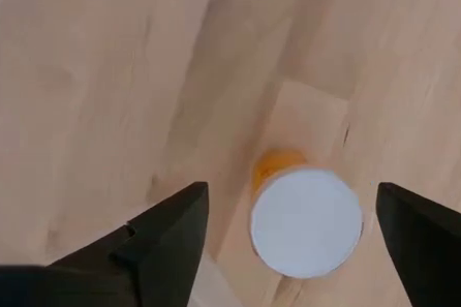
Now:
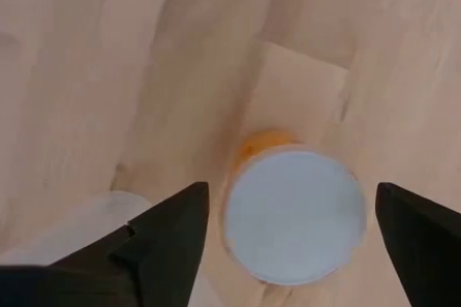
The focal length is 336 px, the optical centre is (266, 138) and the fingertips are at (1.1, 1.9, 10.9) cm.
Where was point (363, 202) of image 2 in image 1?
[360, 211]
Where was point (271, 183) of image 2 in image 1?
[288, 195]
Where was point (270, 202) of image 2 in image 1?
[287, 209]
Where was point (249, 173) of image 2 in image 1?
[266, 185]
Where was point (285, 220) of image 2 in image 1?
[299, 224]
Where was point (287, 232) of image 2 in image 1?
[301, 233]
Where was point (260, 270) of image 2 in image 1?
[279, 265]
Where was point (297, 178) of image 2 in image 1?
[308, 192]
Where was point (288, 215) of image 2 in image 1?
[302, 220]
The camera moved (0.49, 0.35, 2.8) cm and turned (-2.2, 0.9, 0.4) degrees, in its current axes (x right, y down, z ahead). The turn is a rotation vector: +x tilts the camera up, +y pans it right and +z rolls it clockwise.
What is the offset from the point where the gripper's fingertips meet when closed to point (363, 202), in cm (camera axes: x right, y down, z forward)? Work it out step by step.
Same point in image 1: (360, 211)
Lens distortion: small
With the camera's turn undone = (360, 211) rotated by (2.2, -0.9, -0.4) degrees = (354, 197)
Parallax in x = 354 - 363 = -9 px, too small to triangulate
Estimated depth ≈ 10.5 cm
Right of the camera = (x - centre x) * depth / focal length = (363 - 266) * 10.5 / 336 = 3.0 cm
Down from the camera = (y - centre y) * depth / focal length = (202 - 138) * 10.5 / 336 = 2.0 cm
From the fingertips = (right, down, depth) - fingertips = (3.0, 2.0, 10.5) - (1.1, 1.9, 10.9) = (1.9, 0.1, -0.4) cm
Between the fingers? maybe
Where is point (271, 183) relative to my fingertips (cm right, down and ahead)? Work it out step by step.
Same point in image 1: (288, 195)
Lens distortion: small
With the camera's turn undone = (288, 195) rotated by (2.2, -0.9, -0.4) degrees = (283, 182)
Parallax in x = 283 - 271 = 12 px
Pixels from centre = 283 - 266 = 17 px
Depth = (focal length * move right - pixels from centre * move ahead) / parallax = (336 * 0.49 - 17 * 2.8) / 12 = (164.64 - 47.6) / 12 = 117.04 / 12 = 9.8 cm
Right of the camera = (x - centre x) * depth / focal length = (271 - 266) * 9.8 / 336 = 0.1 cm
Down from the camera = (y - centre y) * depth / focal length = (183 - 138) * 9.8 / 336 = 1.3 cm
From the fingertips = (right, down, depth) - fingertips = (0.1, 1.3, 9.8) - (1.1, 1.9, 10.9) = (-1.0, -0.6, -1.1) cm
Between the fingers? yes
